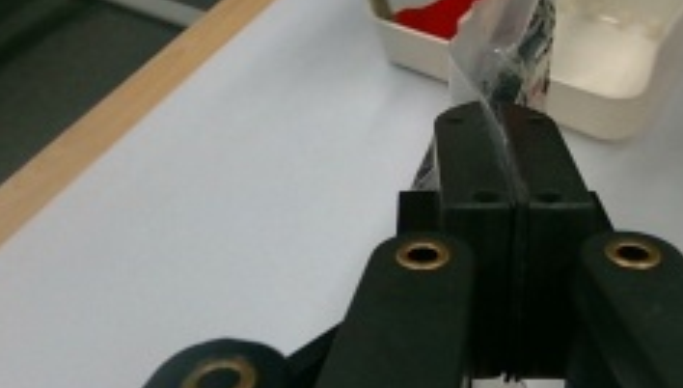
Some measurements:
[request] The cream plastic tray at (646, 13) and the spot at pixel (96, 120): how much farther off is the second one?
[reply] Looks like 0.102 metres.
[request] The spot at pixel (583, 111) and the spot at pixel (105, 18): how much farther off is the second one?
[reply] Looks like 1.523 metres.
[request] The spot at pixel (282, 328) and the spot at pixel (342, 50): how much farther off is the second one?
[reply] Looks like 0.154 metres.
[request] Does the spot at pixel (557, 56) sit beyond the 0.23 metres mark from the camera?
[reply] yes
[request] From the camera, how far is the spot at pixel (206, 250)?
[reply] It's about 0.431 metres away.
